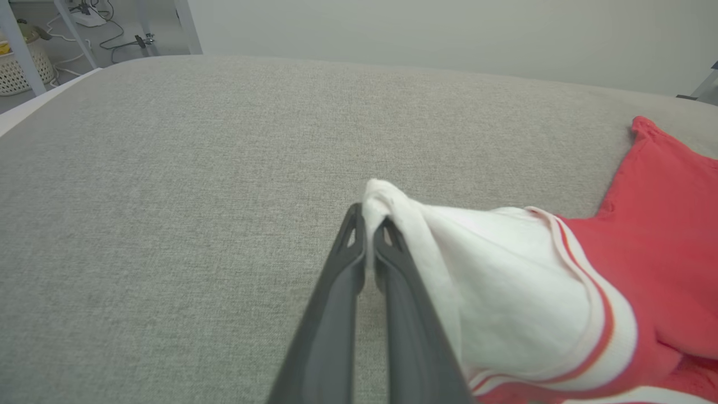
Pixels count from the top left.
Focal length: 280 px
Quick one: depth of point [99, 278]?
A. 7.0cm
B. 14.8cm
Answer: B. 14.8cm
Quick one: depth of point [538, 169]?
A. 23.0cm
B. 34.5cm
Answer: A. 23.0cm
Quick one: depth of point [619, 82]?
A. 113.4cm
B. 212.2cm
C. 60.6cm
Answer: C. 60.6cm
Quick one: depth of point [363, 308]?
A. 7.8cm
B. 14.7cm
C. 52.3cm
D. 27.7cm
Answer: B. 14.7cm
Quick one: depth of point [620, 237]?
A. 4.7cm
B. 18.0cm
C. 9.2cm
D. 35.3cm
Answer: B. 18.0cm
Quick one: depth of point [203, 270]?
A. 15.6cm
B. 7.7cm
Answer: A. 15.6cm
